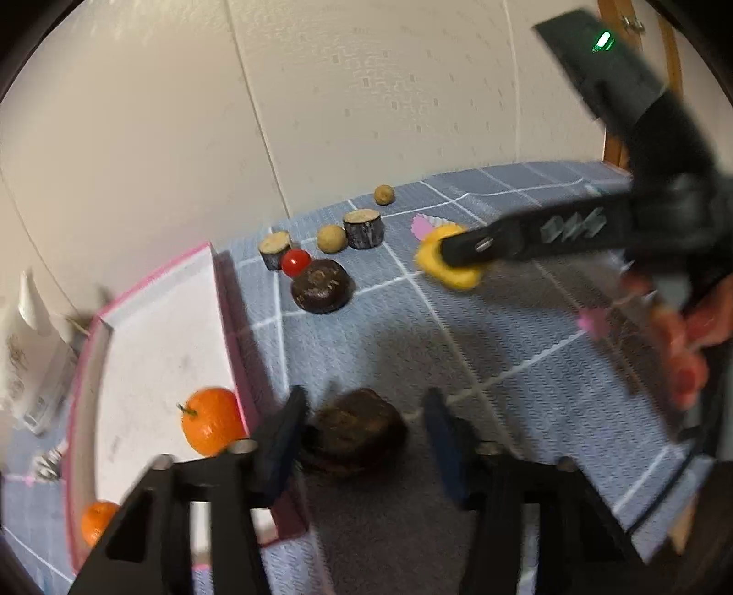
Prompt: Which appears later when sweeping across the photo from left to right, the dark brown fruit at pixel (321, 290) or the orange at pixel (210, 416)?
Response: The dark brown fruit.

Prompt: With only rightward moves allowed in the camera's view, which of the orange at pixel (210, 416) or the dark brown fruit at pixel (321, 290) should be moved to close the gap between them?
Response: The orange.

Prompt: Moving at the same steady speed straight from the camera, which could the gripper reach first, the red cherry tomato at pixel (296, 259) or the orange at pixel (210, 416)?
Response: The orange.

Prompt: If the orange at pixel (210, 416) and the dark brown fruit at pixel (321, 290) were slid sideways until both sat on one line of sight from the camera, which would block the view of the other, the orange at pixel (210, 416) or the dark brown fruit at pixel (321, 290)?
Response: The orange.

